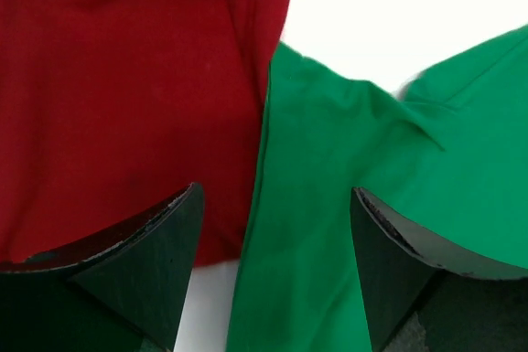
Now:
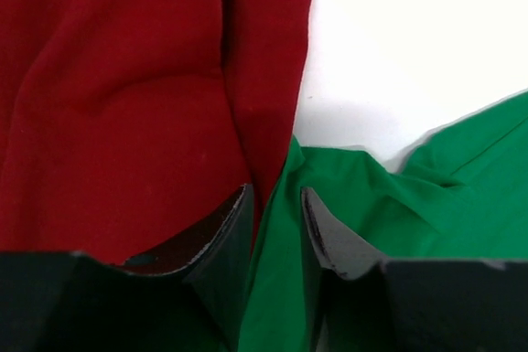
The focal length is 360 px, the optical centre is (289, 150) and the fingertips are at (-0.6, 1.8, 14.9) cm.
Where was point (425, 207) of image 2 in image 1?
[431, 124]
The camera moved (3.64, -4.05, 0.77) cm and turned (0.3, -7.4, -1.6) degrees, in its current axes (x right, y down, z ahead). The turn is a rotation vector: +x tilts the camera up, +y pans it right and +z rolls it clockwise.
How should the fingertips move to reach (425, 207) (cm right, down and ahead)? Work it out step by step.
In image 1: (431, 124)
Lens distortion: small
Without the rotation = (431, 124) rotated by (-0.3, 7.4, 1.6) degrees = (489, 129)
Parallax in y = 129 - 207 = -78 px
Pixels from centre = 129 - 150 = -21 px
Depth = (focal length * move down - pixels from centre * move ahead) / parallax = (360 * (-4.05) - (-21) * 0.77) / (-78) = (-1458 - (-16.17)) / (-78) = -1441.83 / (-78) = 18.5 cm
Right of the camera = (x - centre x) * depth / focal length = (425 - 289) * 18.5 / 360 = 7.0 cm
Down from the camera = (y - centre y) * depth / focal length = (207 - 150) * 18.5 / 360 = 2.9 cm
Offset = (right, down, depth) - fingertips = (7.0, 2.9, 18.5) - (-0.6, 1.8, 14.9) = (7.6, 1.1, 3.6) cm
Between the fingers? no
